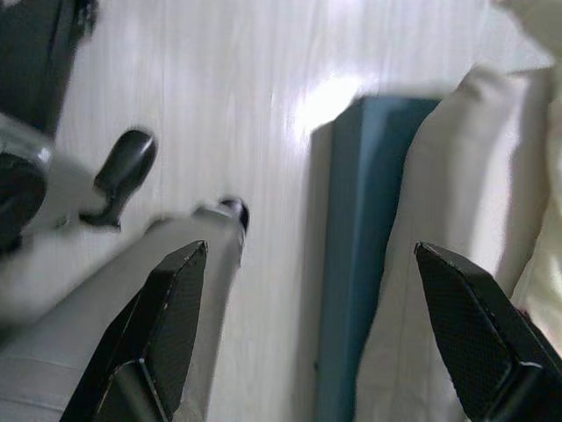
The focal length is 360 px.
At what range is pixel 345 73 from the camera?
61.6cm

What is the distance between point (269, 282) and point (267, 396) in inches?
9.37

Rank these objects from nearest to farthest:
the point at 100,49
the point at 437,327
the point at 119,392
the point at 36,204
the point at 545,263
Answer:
the point at 119,392, the point at 437,327, the point at 545,263, the point at 36,204, the point at 100,49

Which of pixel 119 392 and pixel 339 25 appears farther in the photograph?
pixel 339 25

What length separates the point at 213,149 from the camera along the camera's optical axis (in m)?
0.626

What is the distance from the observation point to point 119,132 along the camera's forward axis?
0.602 meters

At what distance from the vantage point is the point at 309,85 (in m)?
0.618

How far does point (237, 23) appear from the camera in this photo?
596mm

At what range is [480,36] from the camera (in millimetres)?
618

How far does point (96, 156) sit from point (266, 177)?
29.2 cm

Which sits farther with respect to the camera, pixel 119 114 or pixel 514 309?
pixel 119 114

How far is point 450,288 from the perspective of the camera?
0.092 m

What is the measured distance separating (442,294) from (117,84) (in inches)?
24.82

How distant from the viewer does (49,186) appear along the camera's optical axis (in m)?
0.343

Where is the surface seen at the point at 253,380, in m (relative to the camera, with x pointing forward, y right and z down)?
(0.705, -0.055, 0.342)

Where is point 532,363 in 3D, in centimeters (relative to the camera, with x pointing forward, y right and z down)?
(6.8, 4.8, 3.0)

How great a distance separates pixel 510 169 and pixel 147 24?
0.574m

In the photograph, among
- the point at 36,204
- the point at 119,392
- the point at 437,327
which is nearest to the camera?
the point at 119,392

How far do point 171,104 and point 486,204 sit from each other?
51.4cm

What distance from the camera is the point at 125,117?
1.974 ft

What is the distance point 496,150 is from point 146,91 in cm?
53.7

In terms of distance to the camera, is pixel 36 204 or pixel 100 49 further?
pixel 100 49

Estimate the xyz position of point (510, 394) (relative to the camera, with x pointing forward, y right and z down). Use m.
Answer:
(0.071, 0.046, 0.037)
